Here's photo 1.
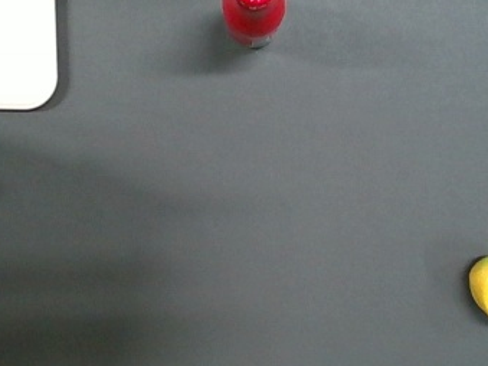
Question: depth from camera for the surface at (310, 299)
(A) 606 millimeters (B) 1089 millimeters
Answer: (A)

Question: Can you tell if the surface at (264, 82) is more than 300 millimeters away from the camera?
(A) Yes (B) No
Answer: (A)

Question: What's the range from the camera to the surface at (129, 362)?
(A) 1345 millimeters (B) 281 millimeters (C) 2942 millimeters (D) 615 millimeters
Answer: (D)

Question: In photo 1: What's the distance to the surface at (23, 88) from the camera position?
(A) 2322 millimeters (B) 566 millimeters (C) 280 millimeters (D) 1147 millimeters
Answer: (B)

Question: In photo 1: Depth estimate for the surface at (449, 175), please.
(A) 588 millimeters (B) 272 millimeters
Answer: (A)

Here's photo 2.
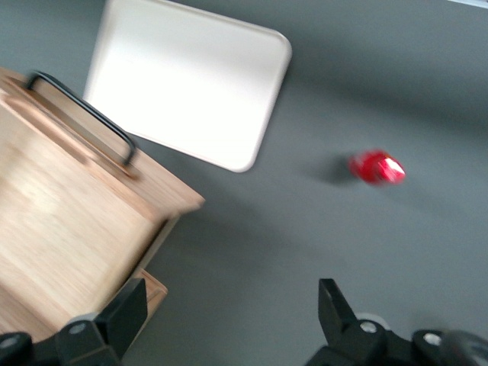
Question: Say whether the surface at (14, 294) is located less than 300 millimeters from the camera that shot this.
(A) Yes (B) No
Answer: (B)

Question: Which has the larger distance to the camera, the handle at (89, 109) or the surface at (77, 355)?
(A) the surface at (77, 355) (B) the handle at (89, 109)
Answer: (B)

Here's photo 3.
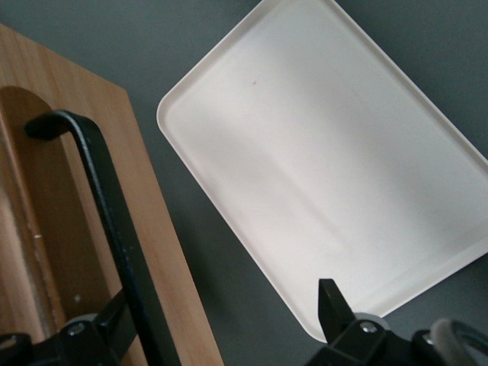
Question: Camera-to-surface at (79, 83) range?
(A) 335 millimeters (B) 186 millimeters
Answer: (B)

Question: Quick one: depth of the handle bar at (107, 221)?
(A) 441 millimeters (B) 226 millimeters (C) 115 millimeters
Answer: (C)

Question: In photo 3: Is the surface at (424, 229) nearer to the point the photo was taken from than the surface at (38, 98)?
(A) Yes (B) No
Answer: (B)

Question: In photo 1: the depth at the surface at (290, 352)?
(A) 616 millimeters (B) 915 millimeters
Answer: (A)

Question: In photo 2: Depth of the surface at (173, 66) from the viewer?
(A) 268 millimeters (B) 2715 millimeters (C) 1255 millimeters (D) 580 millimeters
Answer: (D)

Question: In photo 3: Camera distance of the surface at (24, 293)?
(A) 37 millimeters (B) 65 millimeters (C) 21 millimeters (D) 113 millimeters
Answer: (D)

